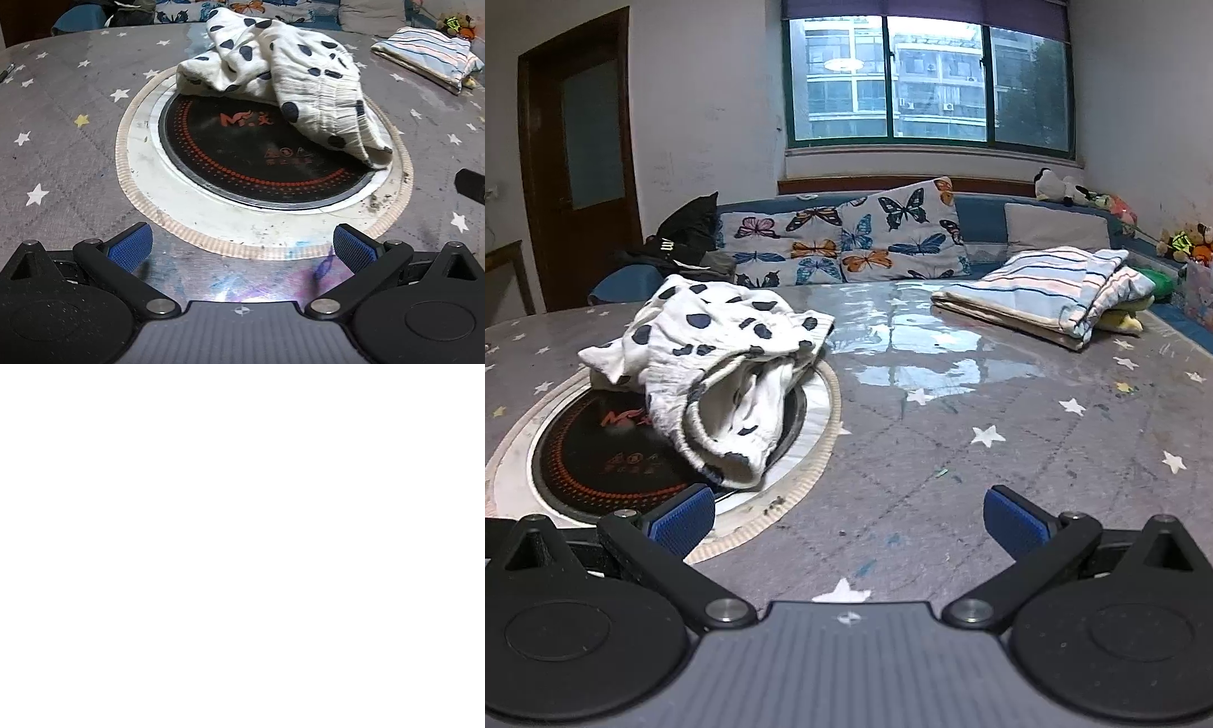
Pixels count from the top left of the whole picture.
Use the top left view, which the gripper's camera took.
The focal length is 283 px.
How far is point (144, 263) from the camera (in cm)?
16.6
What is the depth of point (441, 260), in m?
0.074
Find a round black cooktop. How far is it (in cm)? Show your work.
Location: (241, 156)
Edge pixels: (158, 133), (372, 180)
Size in the image = sqrt((372 - 158)^2 + (180 - 133)^2) = 219 px
Actual size ≈ 20.8 cm
Depth = focal length * actual size / size in the image = 283 * 20.8 / 219 = 26.9 cm
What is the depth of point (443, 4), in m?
1.654
